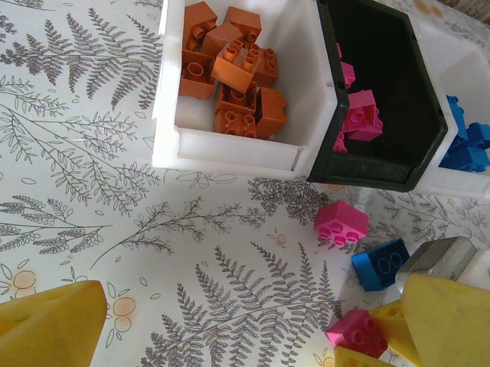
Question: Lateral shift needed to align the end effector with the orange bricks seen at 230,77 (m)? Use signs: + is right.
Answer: -0.017

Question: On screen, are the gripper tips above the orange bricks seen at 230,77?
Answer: no

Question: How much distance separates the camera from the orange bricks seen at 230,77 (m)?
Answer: 0.240

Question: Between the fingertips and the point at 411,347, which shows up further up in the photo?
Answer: the fingertips

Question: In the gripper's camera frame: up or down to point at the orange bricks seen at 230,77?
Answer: up

